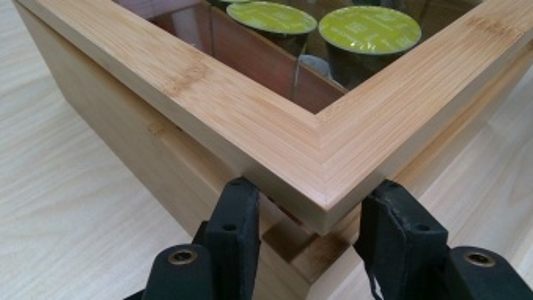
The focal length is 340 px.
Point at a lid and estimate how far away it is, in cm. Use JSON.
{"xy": [370, 30], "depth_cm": 17.8}
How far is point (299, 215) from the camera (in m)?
0.09
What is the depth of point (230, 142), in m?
0.09
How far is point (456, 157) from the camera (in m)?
0.24
